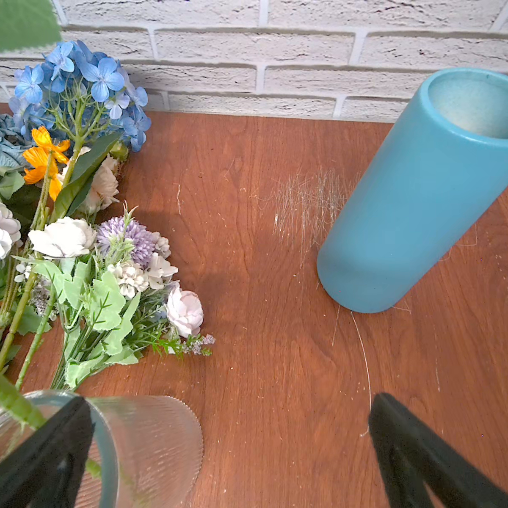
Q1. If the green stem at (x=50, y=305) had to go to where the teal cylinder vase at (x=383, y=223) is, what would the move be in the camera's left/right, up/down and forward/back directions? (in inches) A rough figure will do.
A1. right 12 inches; up 3 inches; back 3 inches

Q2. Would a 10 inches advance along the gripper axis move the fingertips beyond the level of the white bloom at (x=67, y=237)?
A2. yes

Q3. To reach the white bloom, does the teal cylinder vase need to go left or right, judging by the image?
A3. left

